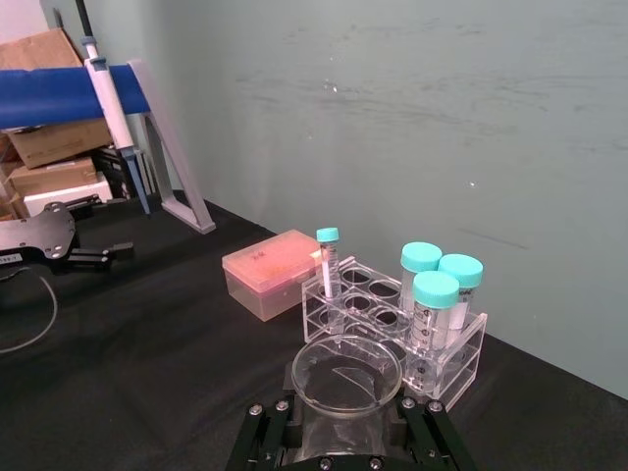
the spot at x=531, y=298 depth estimate ... 657 mm
more distant: the spot at x=605, y=275 or the spot at x=196, y=29 ... the spot at x=196, y=29
farther one between the spot at x=95, y=48 and the spot at x=489, y=92 ... the spot at x=489, y=92
the spot at x=545, y=395 camera distance ... 341 mm
